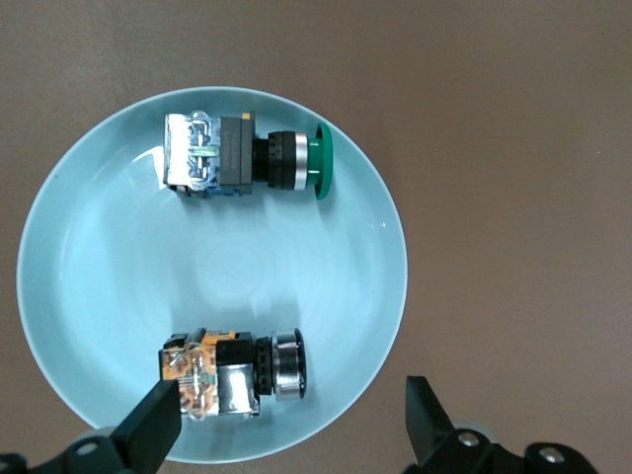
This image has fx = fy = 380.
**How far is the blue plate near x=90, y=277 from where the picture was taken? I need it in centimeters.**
18.8 cm

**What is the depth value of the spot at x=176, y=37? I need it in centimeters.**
20.1 cm

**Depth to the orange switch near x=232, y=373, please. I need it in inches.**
7.0 in

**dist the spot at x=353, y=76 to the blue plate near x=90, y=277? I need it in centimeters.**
17.8 cm

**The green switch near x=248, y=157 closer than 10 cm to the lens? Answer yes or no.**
no

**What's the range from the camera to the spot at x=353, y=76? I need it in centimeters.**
22.1 cm

